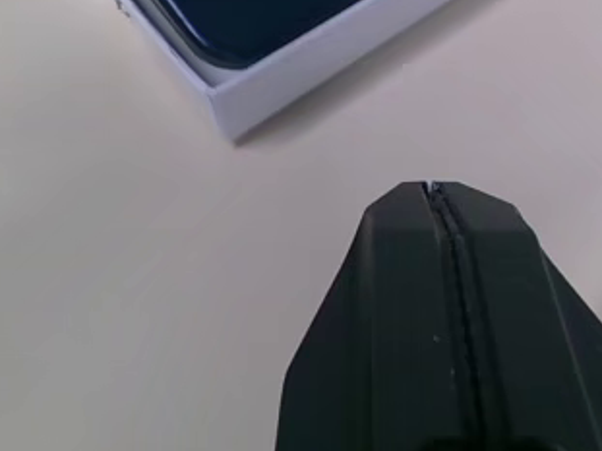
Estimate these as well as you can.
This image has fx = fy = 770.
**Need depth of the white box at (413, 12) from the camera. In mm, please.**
185mm.

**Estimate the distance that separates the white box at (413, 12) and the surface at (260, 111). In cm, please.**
4.6cm.

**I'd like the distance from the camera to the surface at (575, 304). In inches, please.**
2.8in.

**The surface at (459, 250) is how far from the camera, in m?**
0.074m.

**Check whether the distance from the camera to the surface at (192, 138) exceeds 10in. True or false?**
False.

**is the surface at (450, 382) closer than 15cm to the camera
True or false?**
True.

